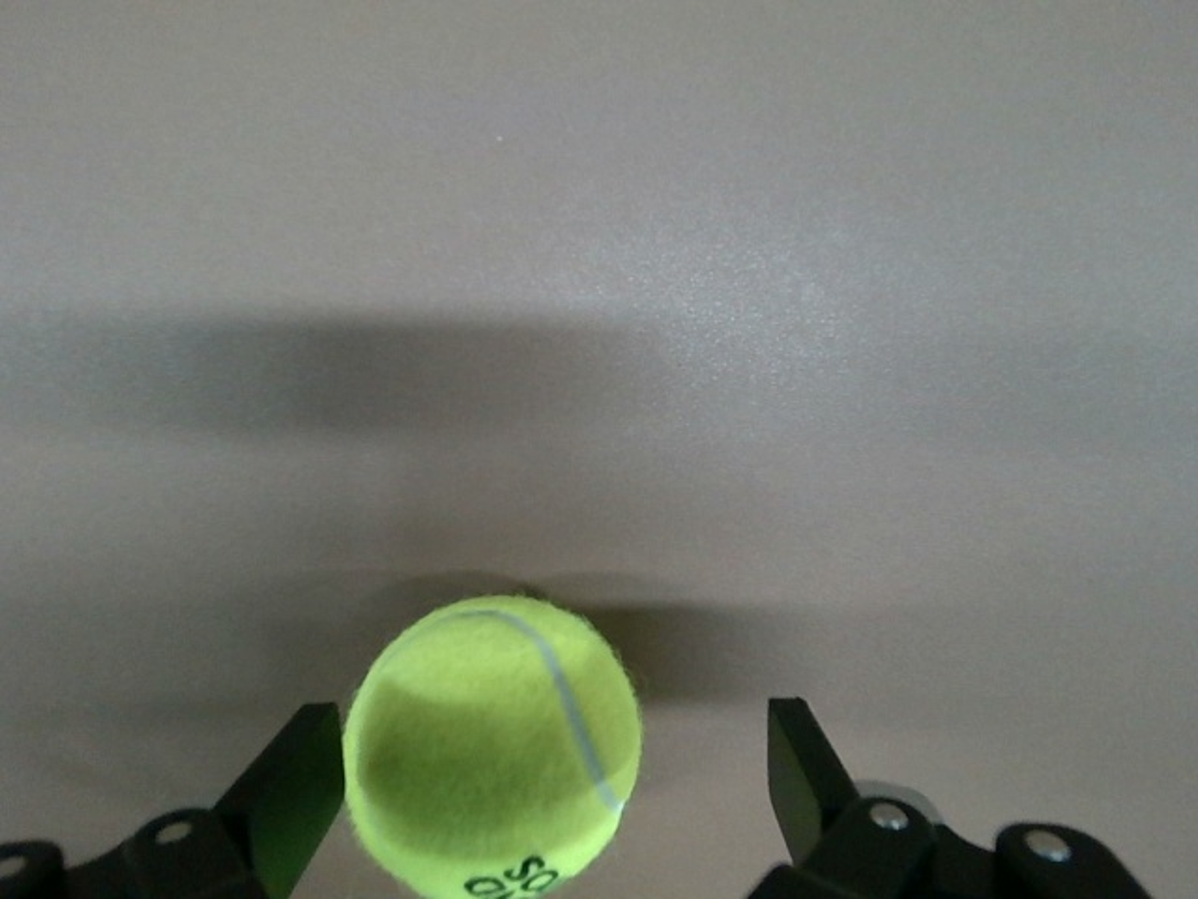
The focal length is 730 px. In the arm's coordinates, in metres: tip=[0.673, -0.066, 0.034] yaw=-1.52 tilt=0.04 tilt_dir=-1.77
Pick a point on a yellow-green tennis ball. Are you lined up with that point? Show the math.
Yellow-green tennis ball: at (493, 725)
Spot straight below the gripper: (555, 716)
Error right in the picture ≈ -0.012 m
Error up in the picture ≈ 0.007 m
Picture right, in the arm's axes = (cos(yaw), sin(yaw)) = (cos(-1.52), sin(-1.52)) = (0.051, -0.999)
Picture up, in the arm's axes = (-sin(yaw), cos(yaw)) = (0.999, 0.051)
Move = error right · picture right + error up · picture up = -0.012 · (0.051, -0.999) + 0.007 · (0.999, 0.051) = (0.006, 0.012) m
New position = tip + move = (0.673, -0.066) + (0.006, 0.012) = (0.679, -0.054) m
Length of the move = √(0.006² + 0.012²) = 0.013 m
Lined up (within 0.02 m)? 0.013 < 0.02, so yes
